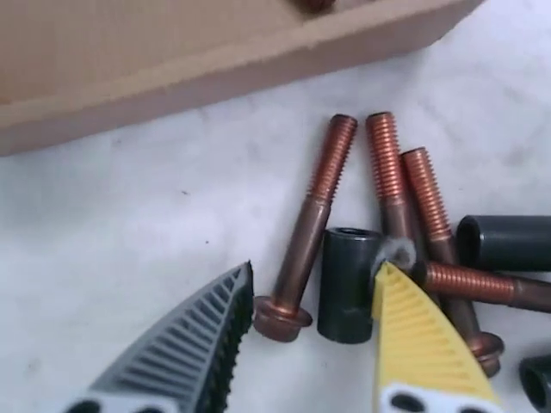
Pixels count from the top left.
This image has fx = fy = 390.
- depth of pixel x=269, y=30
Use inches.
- The depth of pixel x=269, y=30 is 5 inches.
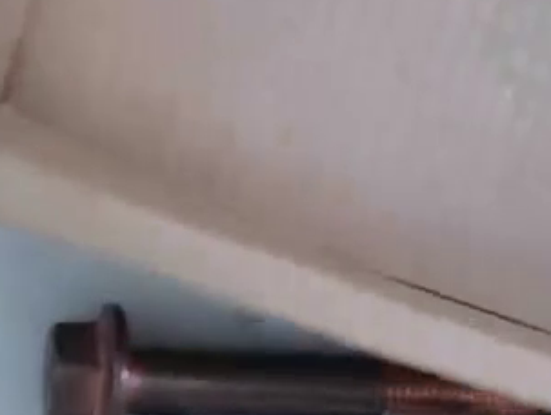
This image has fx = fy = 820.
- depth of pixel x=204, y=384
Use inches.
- The depth of pixel x=204, y=384 is 5 inches.
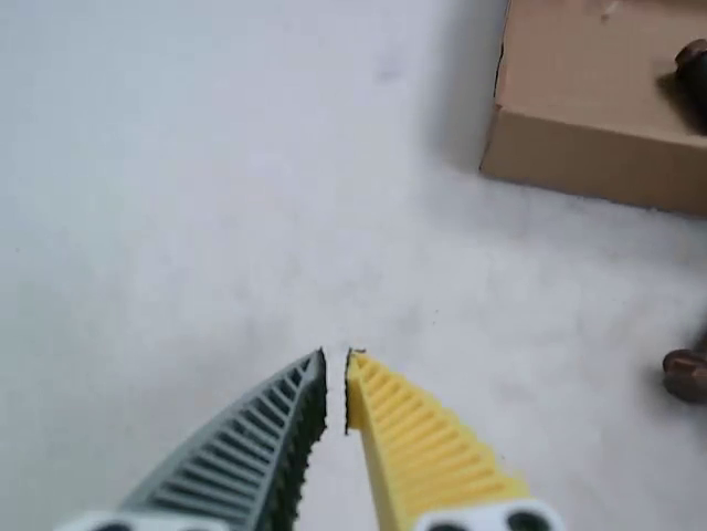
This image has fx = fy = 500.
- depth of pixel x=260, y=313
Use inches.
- The depth of pixel x=260, y=313 is 8 inches.
